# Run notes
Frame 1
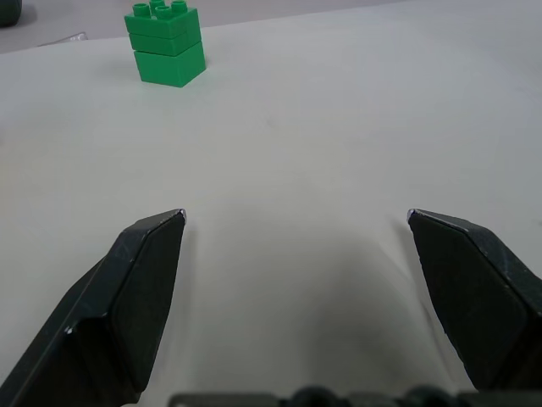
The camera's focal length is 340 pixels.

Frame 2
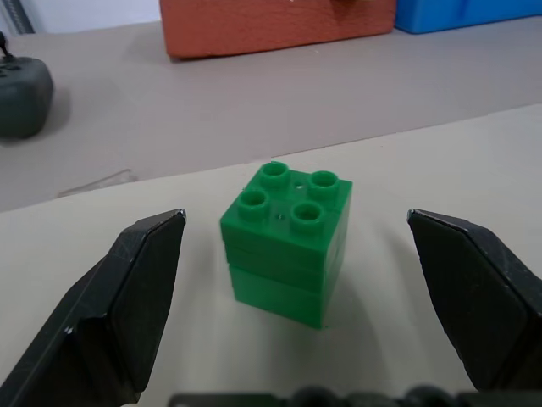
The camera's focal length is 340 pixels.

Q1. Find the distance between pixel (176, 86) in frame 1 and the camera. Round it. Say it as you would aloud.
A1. Twenty-one centimetres

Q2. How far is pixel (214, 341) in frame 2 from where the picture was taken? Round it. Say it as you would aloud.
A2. Eleven centimetres

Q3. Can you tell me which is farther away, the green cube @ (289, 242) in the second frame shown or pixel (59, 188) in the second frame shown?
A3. Pixel (59, 188) in the second frame shown

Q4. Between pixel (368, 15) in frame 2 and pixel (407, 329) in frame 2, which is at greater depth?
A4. Pixel (368, 15) in frame 2

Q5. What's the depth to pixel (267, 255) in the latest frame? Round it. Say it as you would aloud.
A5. Nine centimetres

